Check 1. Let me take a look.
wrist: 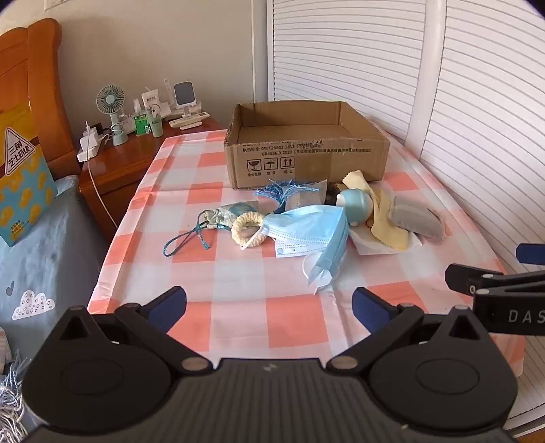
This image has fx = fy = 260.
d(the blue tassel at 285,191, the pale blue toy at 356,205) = 11.0 cm.
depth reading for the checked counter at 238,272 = 27.6 cm.
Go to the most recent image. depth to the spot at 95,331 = 6.1 cm.
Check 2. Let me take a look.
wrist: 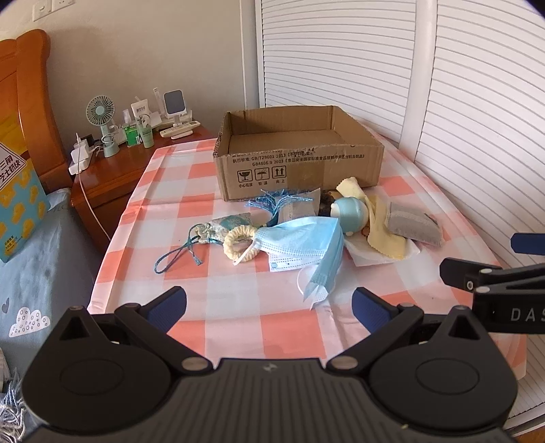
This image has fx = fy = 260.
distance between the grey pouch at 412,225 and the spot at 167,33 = 101.8 cm.
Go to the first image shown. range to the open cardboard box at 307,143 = 33.8 cm.
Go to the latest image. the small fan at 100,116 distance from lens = 62.0 cm.
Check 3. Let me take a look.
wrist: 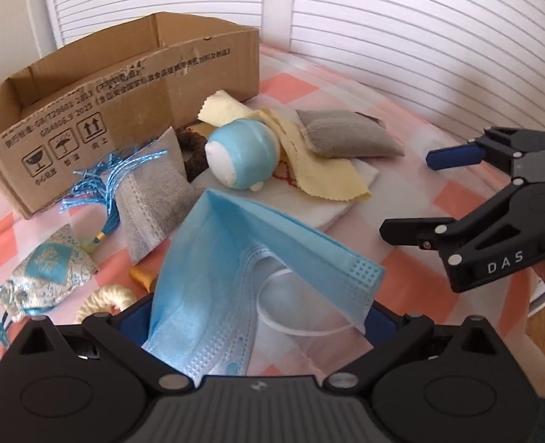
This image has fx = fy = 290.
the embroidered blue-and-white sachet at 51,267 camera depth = 12.9 cm.
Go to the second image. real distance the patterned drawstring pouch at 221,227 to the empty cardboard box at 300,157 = 14.1 cm.
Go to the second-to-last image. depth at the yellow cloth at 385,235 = 29.3 cm.
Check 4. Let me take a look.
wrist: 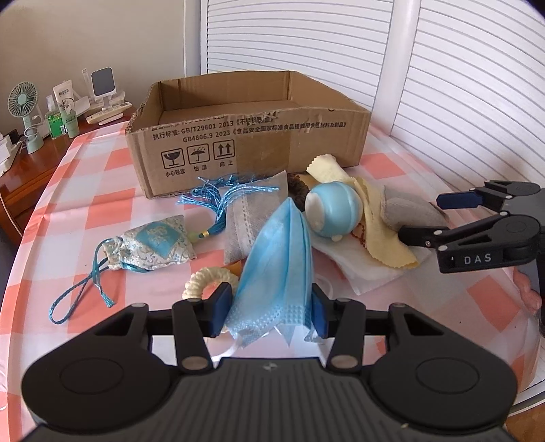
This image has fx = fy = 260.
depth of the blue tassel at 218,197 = 23.4 cm.
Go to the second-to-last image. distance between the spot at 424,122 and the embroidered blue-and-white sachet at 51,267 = 35.6 cm.
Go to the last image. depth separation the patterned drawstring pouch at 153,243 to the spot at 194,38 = 56.7 cm.
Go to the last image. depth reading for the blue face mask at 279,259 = 13.3 cm.
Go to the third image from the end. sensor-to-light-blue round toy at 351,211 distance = 28.8 cm.
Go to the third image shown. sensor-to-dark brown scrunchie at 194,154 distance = 19.9 cm.
